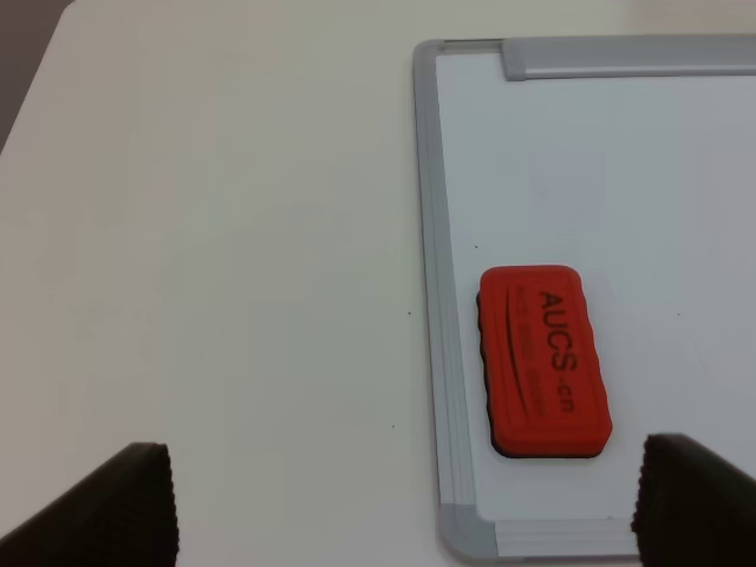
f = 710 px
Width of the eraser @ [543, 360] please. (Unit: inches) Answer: approximately 2.2 in
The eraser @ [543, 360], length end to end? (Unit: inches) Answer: approximately 4.1 in
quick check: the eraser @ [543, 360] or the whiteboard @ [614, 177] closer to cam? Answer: the eraser
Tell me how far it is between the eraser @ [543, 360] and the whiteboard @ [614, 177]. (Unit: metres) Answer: approximately 0.176 m
